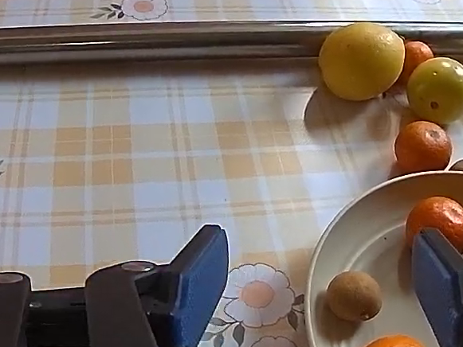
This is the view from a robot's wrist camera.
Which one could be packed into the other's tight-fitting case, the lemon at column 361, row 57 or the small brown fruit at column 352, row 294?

The small brown fruit

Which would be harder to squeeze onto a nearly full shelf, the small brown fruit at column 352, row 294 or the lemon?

The lemon

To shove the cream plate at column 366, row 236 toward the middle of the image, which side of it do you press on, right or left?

Right

